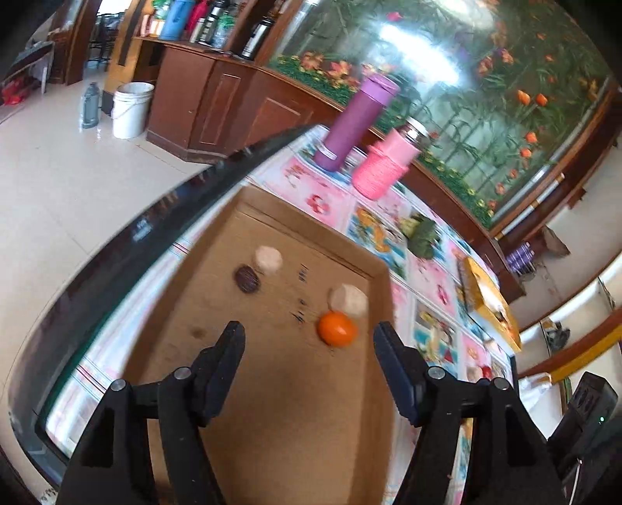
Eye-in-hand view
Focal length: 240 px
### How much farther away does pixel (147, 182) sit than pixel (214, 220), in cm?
87.0 cm

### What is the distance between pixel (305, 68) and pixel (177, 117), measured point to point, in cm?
81.7 cm

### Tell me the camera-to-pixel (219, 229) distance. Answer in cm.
22.9 cm

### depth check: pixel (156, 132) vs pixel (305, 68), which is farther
pixel (156, 132)

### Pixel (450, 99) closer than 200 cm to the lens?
yes

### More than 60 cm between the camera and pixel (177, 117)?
yes

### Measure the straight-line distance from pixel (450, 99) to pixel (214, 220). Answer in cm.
139.4 cm

